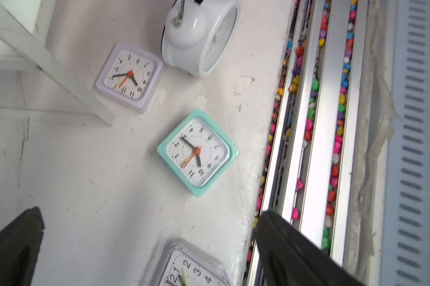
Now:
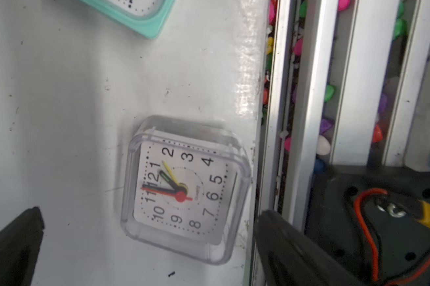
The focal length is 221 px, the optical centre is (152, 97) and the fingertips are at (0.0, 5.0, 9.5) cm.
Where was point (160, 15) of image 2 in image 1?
[203, 187]
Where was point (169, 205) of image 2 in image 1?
out of view
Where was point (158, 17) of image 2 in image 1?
[202, 187]
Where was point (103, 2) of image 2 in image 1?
[179, 171]
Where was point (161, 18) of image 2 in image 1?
[203, 190]
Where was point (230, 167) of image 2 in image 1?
out of view
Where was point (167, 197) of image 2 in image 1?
out of view
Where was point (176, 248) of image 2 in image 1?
out of view
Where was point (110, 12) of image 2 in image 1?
[180, 176]
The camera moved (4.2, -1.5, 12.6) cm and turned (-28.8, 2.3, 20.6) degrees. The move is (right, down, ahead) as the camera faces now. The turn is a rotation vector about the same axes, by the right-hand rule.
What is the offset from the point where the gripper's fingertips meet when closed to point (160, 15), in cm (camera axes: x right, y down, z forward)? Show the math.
Match in image 1: (203, 187)
Lens distortion: small, but non-square pixels can throw off triangulation
Estimated depth: about 9.4 cm
Right of the camera: about 0.3 cm
Down from the camera: about -3.3 cm
Offset = (right, down, depth) - fingertips = (0.3, -3.3, 9.4) - (0.0, 5.0, 9.5) = (0.3, -8.3, -0.1) cm
Would the fingertips close on that exact spot? no
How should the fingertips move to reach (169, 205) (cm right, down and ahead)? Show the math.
Match in image 1: out of view, so can't triangulate
Estimated depth: about 12.9 cm
Right of the camera: about 1.0 cm
Down from the camera: about 5.9 cm
Offset = (right, down, depth) - fingertips = (1.0, 5.9, 12.9) - (0.0, 5.0, 9.5) = (1.0, 0.9, 3.4) cm
Would the fingertips close on that exact spot? no
